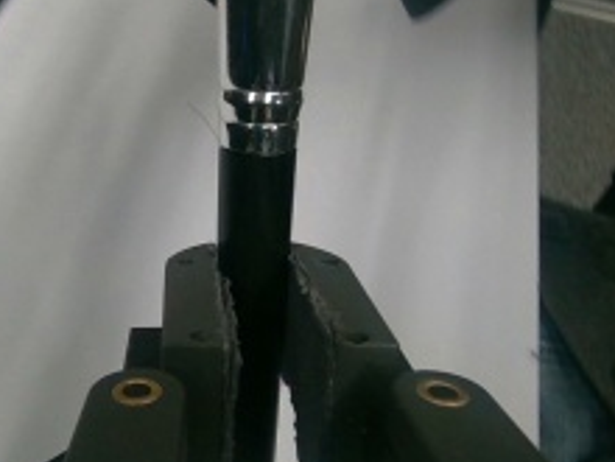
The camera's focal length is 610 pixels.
<question>What is the depth value of the brush located at [258, 144]?
a. 90 mm
b. 50 mm</question>
<answer>a</answer>
<question>What's the length of the vector from the brush located at [258, 144] to the spot at pixel [292, 345]?
a. 32 mm
b. 53 mm
c. 88 mm
d. 146 mm</question>
<answer>a</answer>
<question>Estimate, in the real 3D scene, the distance from the spot at pixel [286, 35] to the spot at pixel [18, 449].
a. 70 mm
b. 145 mm
c. 34 mm</question>
<answer>b</answer>
<question>Would you say the spot at pixel [208, 60] lies more than 330 mm from where the camera is?
a. No
b. Yes</question>
<answer>a</answer>
